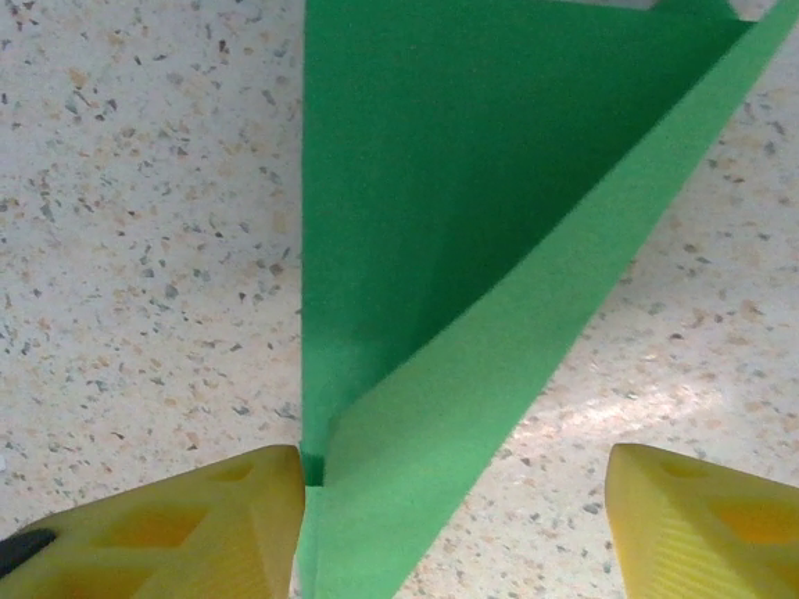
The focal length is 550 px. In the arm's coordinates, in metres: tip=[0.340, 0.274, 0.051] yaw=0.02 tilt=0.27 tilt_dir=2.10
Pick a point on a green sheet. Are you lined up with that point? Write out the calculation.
Green sheet: at (501, 144)
Spot straight below the gripper: (464, 427)
Error right in the picture ≈ 0.006 m
Error up in the picture ≈ 0.055 m
Picture right, in the arm's axes = (cos(yaw), sin(yaw)) = (cos(0.02), sin(0.02)) = (1.000, 0.020)
Picture up, in the arm's axes = (-sin(yaw), cos(yaw)) = (-0.020, 1.000)
Move = error right × picture right + error up × picture up = 0.006 × (1.000, 0.020) + 0.055 × (-0.020, 1.000) = (0.005, 0.055) m
New position = tip + move = (0.340, 0.274) + (0.005, 0.055) = (0.345, 0.329) m
Length of the move = √(0.005² + 0.055²) = 0.055 m
Lined up (within 0.02 m)? 0.055 ≥ 0.02, so no
